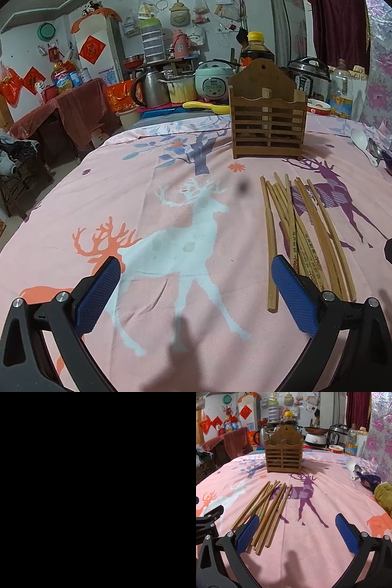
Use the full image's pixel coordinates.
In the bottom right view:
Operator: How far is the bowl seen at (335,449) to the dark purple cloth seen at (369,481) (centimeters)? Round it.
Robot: Around 42cm.
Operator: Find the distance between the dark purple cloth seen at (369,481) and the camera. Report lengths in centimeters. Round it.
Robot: Depth: 25cm.
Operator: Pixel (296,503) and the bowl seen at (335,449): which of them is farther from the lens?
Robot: The farther one is the bowl seen at (335,449).
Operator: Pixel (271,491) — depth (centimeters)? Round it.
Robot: It's about 27cm away.
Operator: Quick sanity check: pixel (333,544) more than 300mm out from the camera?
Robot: Nope.
